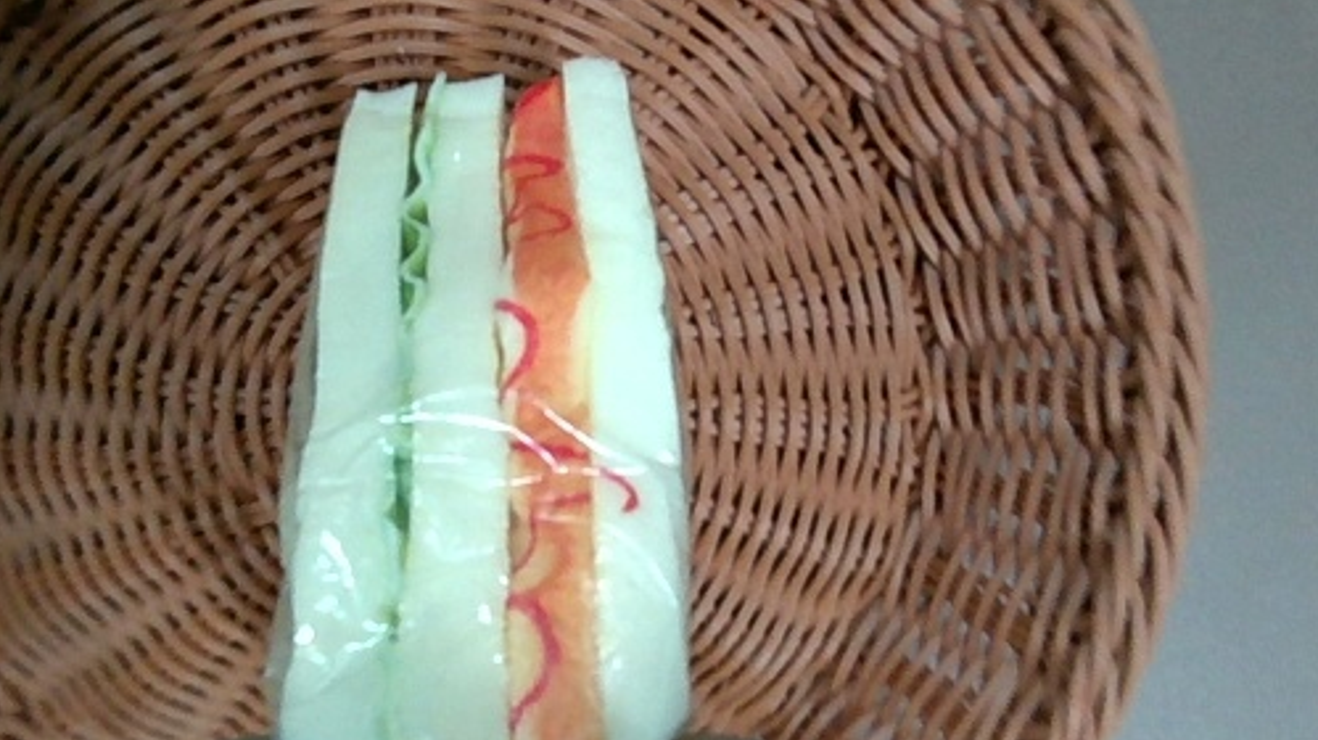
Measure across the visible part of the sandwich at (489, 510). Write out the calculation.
Actual size ≈ 4.7 cm
Edge pixels: (286, 510), (685, 510)
Apparent size = 685 - 286 = 399 px
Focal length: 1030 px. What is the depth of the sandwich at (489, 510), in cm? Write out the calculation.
Depth = focal length · actual size / apparent size = 1030 · 4.7 / 399 = 12.1 cm
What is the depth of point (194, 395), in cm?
21.2
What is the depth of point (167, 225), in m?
0.207
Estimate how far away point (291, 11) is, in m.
0.207
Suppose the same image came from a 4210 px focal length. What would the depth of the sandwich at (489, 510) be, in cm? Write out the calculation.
Depth = focal length · actual size / apparent size = 4210 · 4.7 / 399 = 49.6 cm
